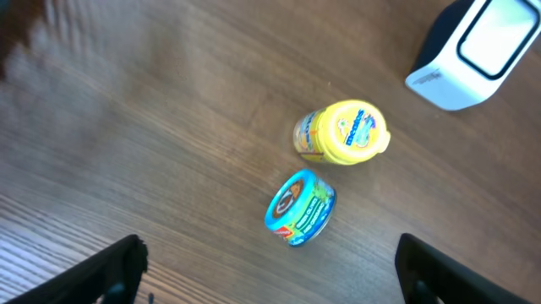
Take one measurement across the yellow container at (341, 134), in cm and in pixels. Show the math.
Actual size ~ 5.4 cm
Edges: (329, 105), (351, 164)
Size in the image = sqrt((351 - 329)**2 + (164 - 105)**2) = 63 px
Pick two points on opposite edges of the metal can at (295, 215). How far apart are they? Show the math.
Actual size ~ 6.7 cm
Edges: (281, 236), (322, 180)
Size in the image = sqrt((322 - 281)**2 + (236 - 180)**2) = 69 px
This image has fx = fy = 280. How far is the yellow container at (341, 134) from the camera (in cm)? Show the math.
Depth = focal length * actual size / size in the image = 280 * 5.4 / 63 = 24.0 cm
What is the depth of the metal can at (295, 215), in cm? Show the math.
Depth = focal length * actual size / size in the image = 280 * 6.7 / 69 = 27.2 cm
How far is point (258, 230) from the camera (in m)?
0.31
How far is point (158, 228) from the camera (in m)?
0.29
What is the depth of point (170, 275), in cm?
28.9
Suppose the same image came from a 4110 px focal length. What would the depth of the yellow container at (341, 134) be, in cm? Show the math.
Depth = focal length * actual size / size in the image = 4110 * 5.4 / 63 = 352.3 cm
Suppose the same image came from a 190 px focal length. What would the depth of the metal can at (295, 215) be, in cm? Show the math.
Depth = focal length * actual size / size in the image = 190 * 6.7 / 69 = 18.4 cm
